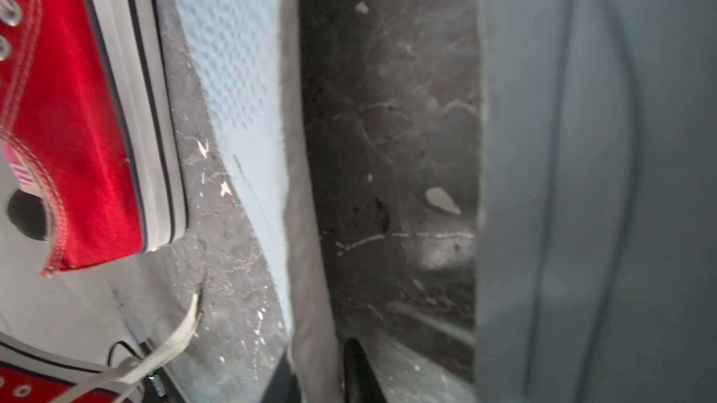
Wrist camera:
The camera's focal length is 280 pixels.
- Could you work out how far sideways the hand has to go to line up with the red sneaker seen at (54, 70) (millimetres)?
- left: 125 mm
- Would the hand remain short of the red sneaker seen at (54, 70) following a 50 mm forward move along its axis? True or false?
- true
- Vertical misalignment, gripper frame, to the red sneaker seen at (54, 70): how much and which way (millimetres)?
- up: 77 mm
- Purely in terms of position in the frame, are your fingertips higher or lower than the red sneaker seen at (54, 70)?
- lower
